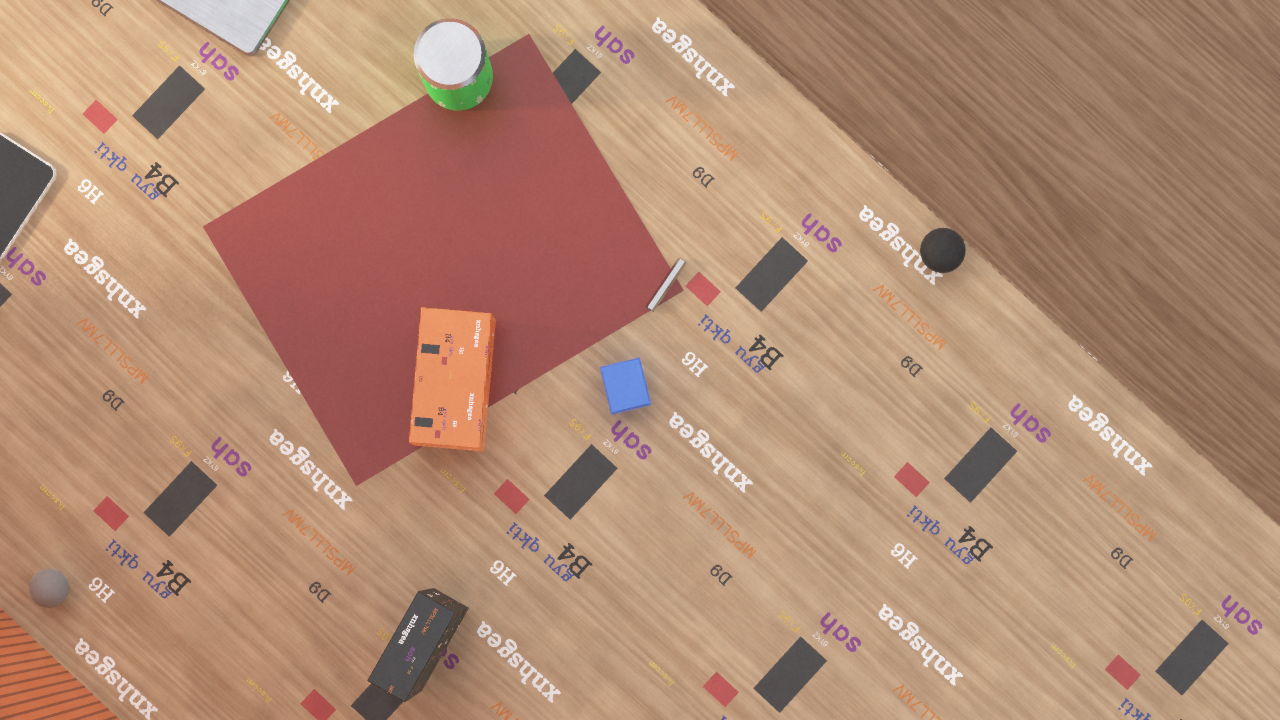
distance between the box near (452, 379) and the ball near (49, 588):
0.4 metres.
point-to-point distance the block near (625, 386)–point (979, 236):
0.9 metres.
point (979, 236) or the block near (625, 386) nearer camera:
The block near (625, 386).
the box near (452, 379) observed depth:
2.4 metres.
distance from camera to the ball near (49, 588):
2.4 metres.
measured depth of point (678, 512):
2.5 metres.
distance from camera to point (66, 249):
2.5 metres.
